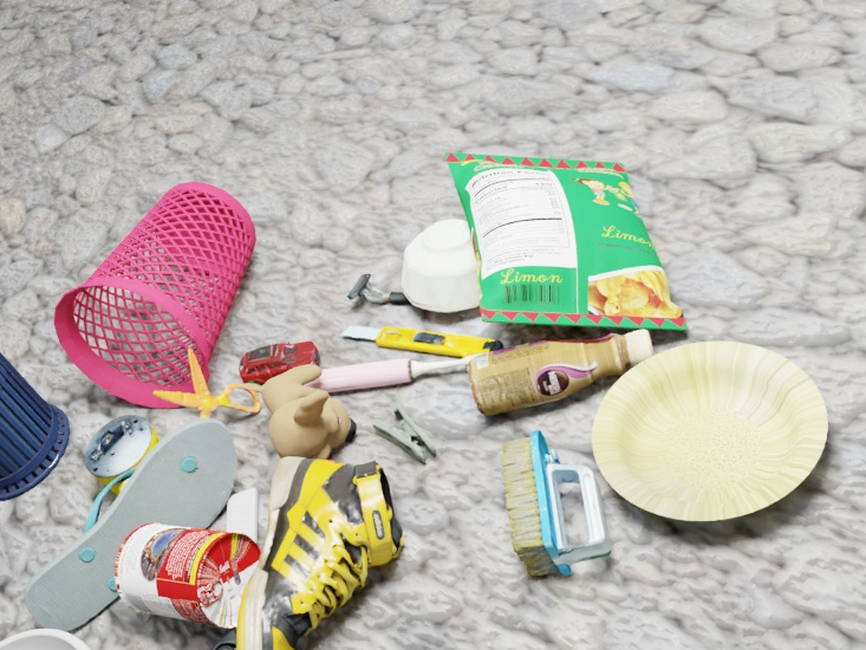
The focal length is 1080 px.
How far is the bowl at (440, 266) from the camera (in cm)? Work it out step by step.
Edge pixels: (442, 220), (442, 313)
Actual span parallel to the image plane ≈ 9.8 cm
Span in pixels = 313 - 220 = 93 px
Distance = focal length · actual span / span in pixels = 1080 · 9.8 / 93 = 113.8 cm
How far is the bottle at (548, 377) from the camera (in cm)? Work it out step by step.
Edge pixels: (471, 388), (653, 346)
Actual span parallel to the image plane ≈ 17.5 cm
Span in pixels = √((653 - 471)² + (388 - 346)²) = 187 px
Distance = focal length · actual span / span in pixels = 1080 · 17.5 / 187 = 101.1 cm
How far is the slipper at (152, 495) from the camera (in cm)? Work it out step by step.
Edge pixels: (228, 430), (46, 628)
Actual span parallel to the image plane ≈ 27.2 cm
Span in pixels = √((228 - 46)² + (628 - 430)²) = 269 px
Distance = focal length · actual span / span in pixels = 1080 · 27.2 / 269 = 109.2 cm
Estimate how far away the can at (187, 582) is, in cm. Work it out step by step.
Edge pixels: (116, 557), (246, 583)
Actual span parallel to the image plane ≈ 12.3 cm
Span in pixels = √((246 - 116)² + (583 - 557)²) = 133 px
Distance = focal length · actual span / span in pixels = 1080 · 12.3 / 133 = 99.9 cm
